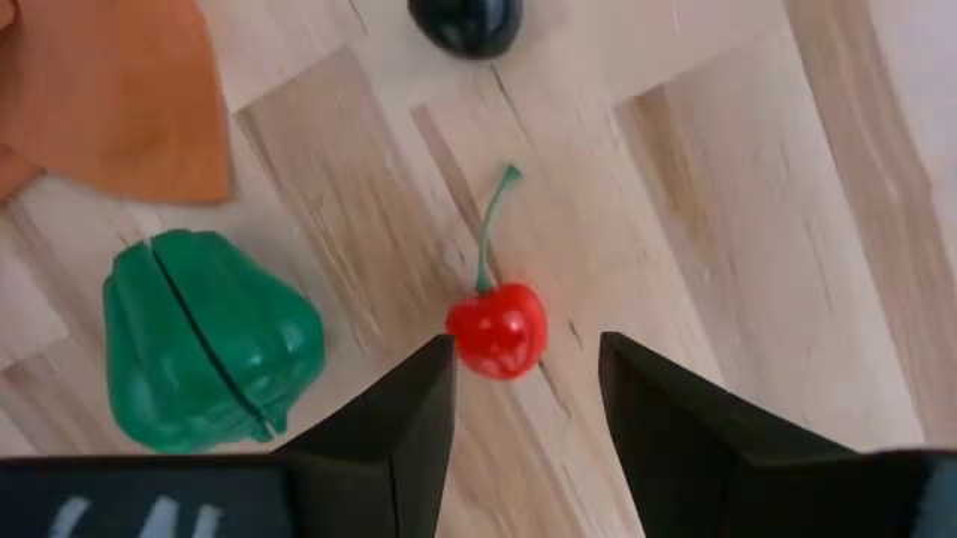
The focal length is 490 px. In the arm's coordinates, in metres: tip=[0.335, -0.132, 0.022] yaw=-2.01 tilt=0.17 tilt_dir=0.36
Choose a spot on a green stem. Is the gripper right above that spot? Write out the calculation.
Green stem: at (513, 174)
Where the gripper would land: (537, 326)
Offset right in the image ~ -0.007 m
Offset up in the image ~ 0.038 m
Image right, in the arm's axes = (cos(yaw), sin(yaw)) = (cos(-2.01), sin(-2.01)) = (-0.425, -0.905)
Image up, in the arm's axes = (-sin(yaw), cos(yaw)) = (0.905, -0.425)
Move = offset right * image right + offset up * image up = -0.007 * (-0.425, -0.905) + 0.038 * (0.905, -0.425) = (0.037, -0.010) m
New position = tip + move = (0.335, -0.132) + (0.037, -0.010) = (0.372, -0.142) m
Length of the move = sqrt(0.037**2 + (-0.010)**2) = 0.038 m
Lined up (within 0.02 m)? 0.038 >= 0.02, so no
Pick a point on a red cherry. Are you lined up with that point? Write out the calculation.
Red cherry: at (497, 323)
Where the gripper would land: (537, 326)
Offset right in the image ~ -0.010 m
Offset up in the image ~ 0.002 m
Image right, in the arm's axes = (cos(yaw), sin(yaw)) = (cos(-2.01), sin(-2.01)) = (-0.425, -0.905)
Image up, in the arm's axes = (-sin(yaw), cos(yaw)) = (0.905, -0.425)
Move = offset right * image right + offset up * image up = -0.010 * (-0.425, -0.905) + 0.002 * (0.905, -0.425) = (0.006, 0.008) m
New position = tip + move = (0.335, -0.132) + (0.006, 0.008) = (0.341, -0.124) m
Length of the move = sqrt(0.006**2 + 0.008**2) = 0.010 m
Lined up (within 0.02 m)? 0.010 < 0.02, so yes
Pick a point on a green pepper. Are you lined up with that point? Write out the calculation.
Green pepper: at (214, 331)
Where the gripper would land: (537, 326)
Offset right in the image ~ -0.071 m
Offset up in the image ~ 0.005 m
Image right, in the arm's axes = (cos(yaw), sin(yaw)) = (cos(-2.01), sin(-2.01)) = (-0.425, -0.905)
Image up, in the arm's axes = (-sin(yaw), cos(yaw)) = (0.905, -0.425)
Move = offset right * image right + offset up * image up = -0.071 * (-0.425, -0.905) + 0.005 * (0.905, -0.425) = (0.035, 0.062) m
New position = tip + move = (0.335, -0.132) + (0.035, 0.062) = (0.370, -0.070) m
Length of the move = sqrt(0.035**2 + 0.062**2) = 0.071 m
Lined up (within 0.02 m)? 0.071 >= 0.02, so no
